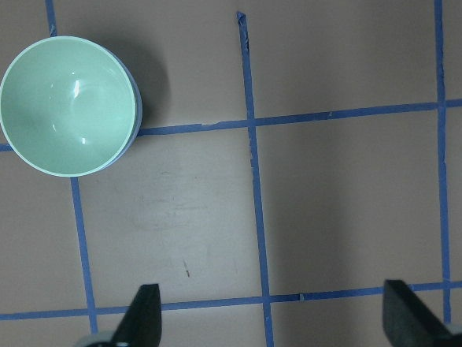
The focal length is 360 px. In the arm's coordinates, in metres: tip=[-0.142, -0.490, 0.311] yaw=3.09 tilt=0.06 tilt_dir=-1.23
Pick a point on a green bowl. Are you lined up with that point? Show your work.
Green bowl: at (71, 106)
Spot straight below the gripper: (257, 188)
Offset right in the image ≈ -0.233 m
Offset up in the image ≈ 0.112 m
Image right, in the arm's axes = (cos(yaw), sin(yaw)) = (cos(3.09), sin(3.09)) = (-0.999, 0.052)
Image up, in the arm's axes = (-sin(yaw), cos(yaw)) = (-0.052, -0.999)
Move = offset right × image right + offset up × image up = -0.233 × (-0.999, 0.052) + 0.112 × (-0.052, -0.999) = (0.227, -0.124) m
New position = tip + move = (-0.142, -0.490) + (0.227, -0.124) = (0.085, -0.614) m
Length of the move = √(0.227² + (-0.124)²) = 0.259 m
Lined up (within 0.02 m)? 0.259 ≥ 0.02, so no
